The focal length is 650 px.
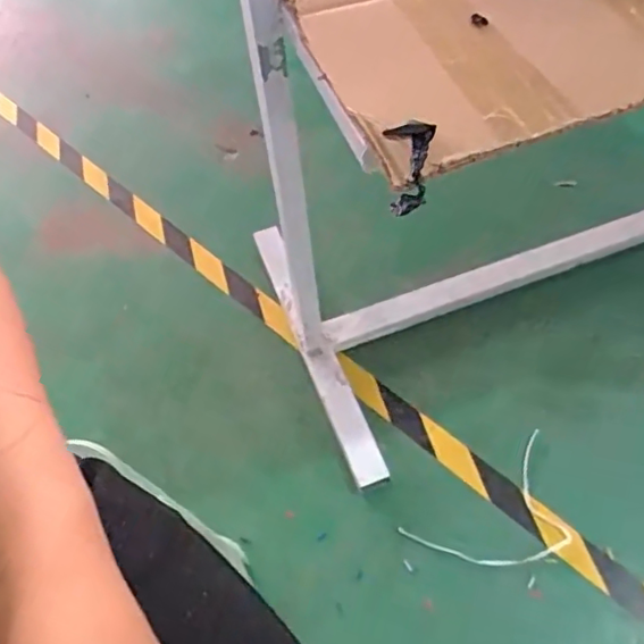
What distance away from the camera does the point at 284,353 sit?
104.5 cm

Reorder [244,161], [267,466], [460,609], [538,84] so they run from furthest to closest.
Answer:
[244,161] → [267,466] → [460,609] → [538,84]

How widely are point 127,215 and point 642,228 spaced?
92.7 centimetres

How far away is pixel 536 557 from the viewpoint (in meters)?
0.870

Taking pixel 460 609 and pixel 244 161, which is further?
pixel 244 161

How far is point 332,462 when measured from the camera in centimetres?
95.3

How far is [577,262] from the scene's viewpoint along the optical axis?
3.560 ft

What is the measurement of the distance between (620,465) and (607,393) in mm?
103

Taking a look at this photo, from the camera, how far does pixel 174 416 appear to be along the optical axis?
1.004m

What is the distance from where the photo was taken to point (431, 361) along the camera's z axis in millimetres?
1025

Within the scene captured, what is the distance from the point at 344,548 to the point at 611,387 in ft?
1.478

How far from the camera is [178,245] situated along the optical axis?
3.949 ft

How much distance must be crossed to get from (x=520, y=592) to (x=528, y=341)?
35.3 cm

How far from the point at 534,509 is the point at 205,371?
0.511 m

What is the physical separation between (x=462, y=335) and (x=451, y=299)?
0.060 metres

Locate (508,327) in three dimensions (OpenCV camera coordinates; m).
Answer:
(0.293, 0.006, 1.034)

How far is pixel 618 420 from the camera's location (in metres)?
0.977

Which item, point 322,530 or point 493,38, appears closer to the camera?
point 493,38

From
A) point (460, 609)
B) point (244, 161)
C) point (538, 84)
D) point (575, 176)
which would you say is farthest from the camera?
point (244, 161)

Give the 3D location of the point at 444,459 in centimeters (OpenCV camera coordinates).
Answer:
(17.5, 19.3, 96.1)

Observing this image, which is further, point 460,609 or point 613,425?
point 613,425

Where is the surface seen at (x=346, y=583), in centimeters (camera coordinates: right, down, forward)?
(3.2, 33.6, 89.5)

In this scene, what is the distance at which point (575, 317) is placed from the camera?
1024mm
